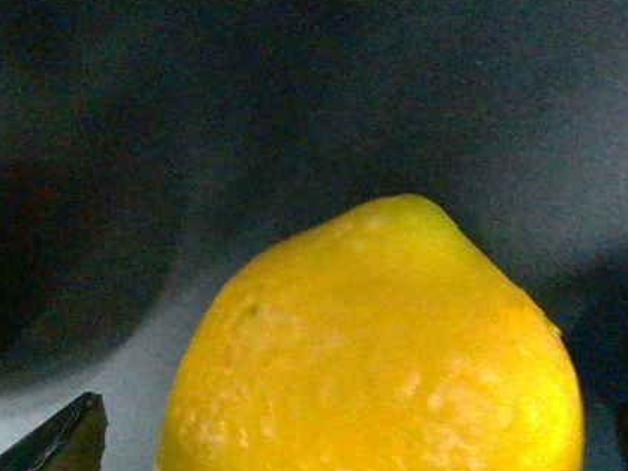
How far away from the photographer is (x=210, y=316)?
0.10 metres

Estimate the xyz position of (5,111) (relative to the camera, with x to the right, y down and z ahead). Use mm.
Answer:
(-81, -32, 157)

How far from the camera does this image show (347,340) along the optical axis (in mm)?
77

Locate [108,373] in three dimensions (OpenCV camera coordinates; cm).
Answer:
(-5.6, 3.8, 15.9)

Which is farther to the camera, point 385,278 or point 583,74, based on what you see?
point 583,74

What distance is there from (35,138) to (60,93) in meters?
0.01

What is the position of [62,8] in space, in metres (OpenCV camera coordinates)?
(-0.061, -0.054, 0.146)

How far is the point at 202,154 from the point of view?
13.9 cm

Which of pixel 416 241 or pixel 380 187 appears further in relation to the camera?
pixel 380 187

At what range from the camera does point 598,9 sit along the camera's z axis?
10.9cm

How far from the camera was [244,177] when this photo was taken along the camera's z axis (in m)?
0.14

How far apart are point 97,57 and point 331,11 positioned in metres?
0.06

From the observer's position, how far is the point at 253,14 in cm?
13.0

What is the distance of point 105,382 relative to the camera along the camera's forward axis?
0.526ft

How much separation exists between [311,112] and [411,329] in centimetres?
6.6

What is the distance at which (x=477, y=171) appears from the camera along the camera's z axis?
0.12 meters

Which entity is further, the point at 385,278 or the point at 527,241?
the point at 527,241

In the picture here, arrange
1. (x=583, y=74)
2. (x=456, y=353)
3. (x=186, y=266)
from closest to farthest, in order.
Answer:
(x=456, y=353) < (x=583, y=74) < (x=186, y=266)

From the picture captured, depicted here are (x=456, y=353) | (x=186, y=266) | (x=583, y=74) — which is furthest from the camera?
(x=186, y=266)

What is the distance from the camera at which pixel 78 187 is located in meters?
0.15

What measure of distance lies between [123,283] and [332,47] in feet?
0.26

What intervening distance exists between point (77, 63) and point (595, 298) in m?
0.13

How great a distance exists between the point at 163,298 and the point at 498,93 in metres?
0.09
